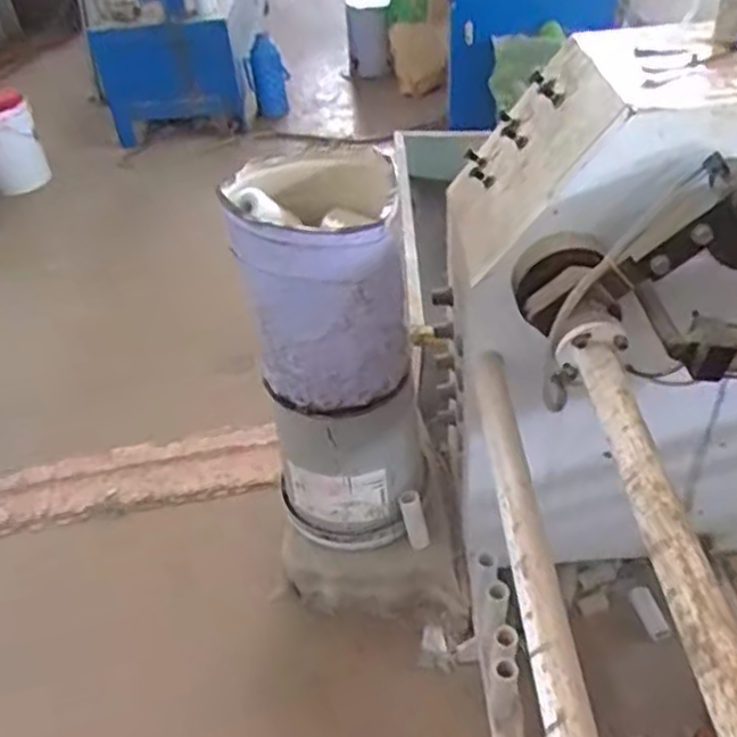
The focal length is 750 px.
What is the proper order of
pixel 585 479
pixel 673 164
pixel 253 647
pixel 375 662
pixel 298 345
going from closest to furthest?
pixel 673 164
pixel 298 345
pixel 585 479
pixel 375 662
pixel 253 647

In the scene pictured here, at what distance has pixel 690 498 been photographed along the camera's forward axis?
4.812 ft

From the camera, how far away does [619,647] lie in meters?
1.59

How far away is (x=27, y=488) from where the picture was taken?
2.10 meters

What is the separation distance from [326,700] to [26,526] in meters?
0.93

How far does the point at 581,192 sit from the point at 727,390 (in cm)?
45.5

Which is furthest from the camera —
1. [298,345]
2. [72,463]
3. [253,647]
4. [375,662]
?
[72,463]

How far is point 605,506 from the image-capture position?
1.46 m

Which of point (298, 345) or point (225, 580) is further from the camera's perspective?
point (225, 580)

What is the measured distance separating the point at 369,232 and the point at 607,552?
2.996 feet

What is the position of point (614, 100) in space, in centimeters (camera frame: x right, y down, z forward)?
(32.0, -34.9, 97.2)

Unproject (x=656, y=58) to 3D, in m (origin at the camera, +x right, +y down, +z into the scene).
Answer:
(0.420, -0.451, 1.088)

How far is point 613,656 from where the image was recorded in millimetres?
1589

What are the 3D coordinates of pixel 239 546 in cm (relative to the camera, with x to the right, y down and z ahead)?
(-31.1, 42.9, 180.2)

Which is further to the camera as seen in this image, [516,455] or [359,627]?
[359,627]

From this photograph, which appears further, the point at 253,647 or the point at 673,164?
the point at 253,647

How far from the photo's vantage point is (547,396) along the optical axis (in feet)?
3.52

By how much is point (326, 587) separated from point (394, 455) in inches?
16.28

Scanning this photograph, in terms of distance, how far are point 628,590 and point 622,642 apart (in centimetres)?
10.7

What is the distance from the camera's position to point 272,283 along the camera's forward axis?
3.886 ft

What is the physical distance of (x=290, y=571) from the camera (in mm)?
1692

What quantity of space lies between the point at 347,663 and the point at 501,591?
0.47 metres

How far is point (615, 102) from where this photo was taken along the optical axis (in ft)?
3.18
